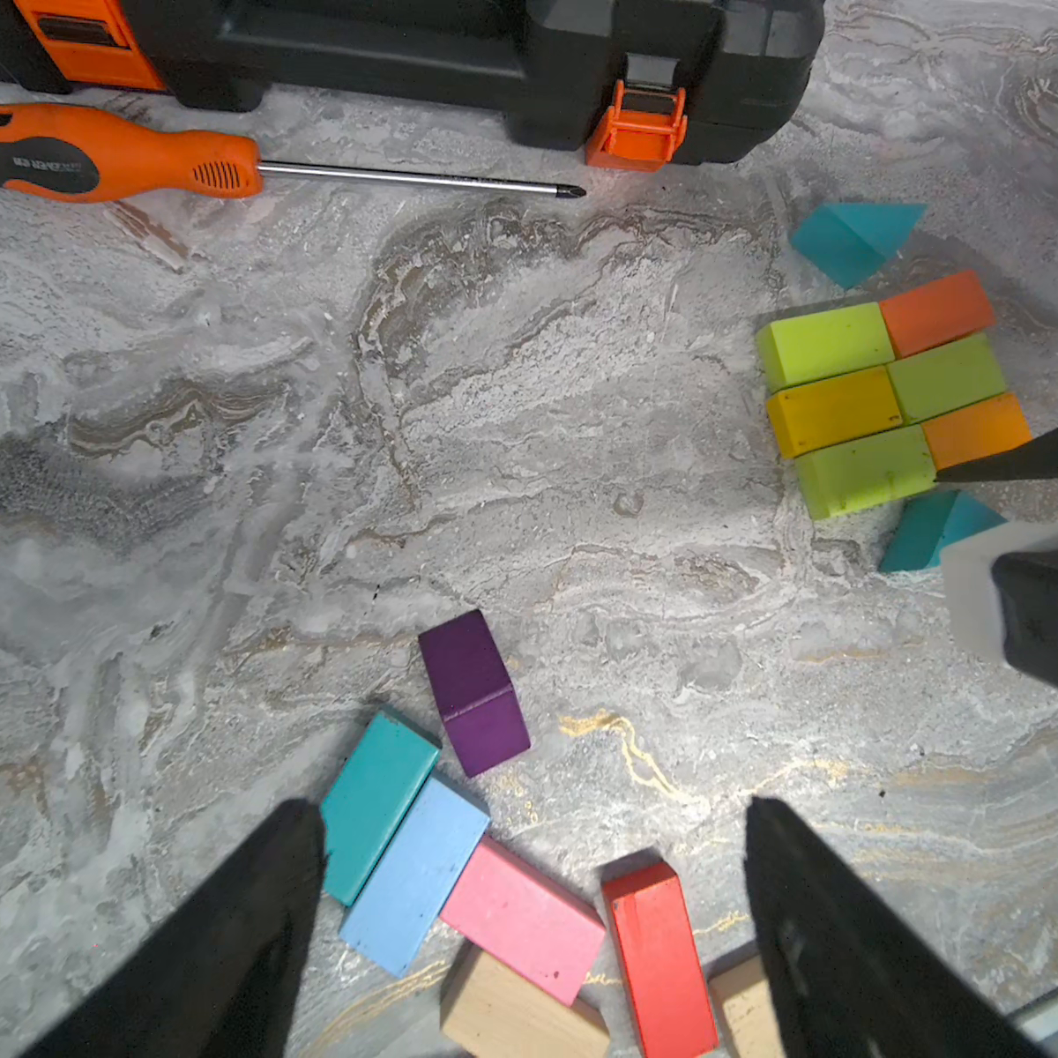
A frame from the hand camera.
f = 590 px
Input: For my lab report, what is the width of the light blue block at (435, 843), in cm?
Output: ~2.9 centimetres
Input: How much length does the pink block at (510, 909) have, in cm?
Output: ~6.1 centimetres
Input: Can I get the width of the purple block at (458, 648), in cm?
Output: ~2.9 centimetres
Input: Can you tell how far the light blue block at (435, 843) is from the camera, in cm?
Output: ~22.8 centimetres
Input: Depth to the purple block at (458, 648), please. Report lengths in cm.
Output: ~24.2 centimetres
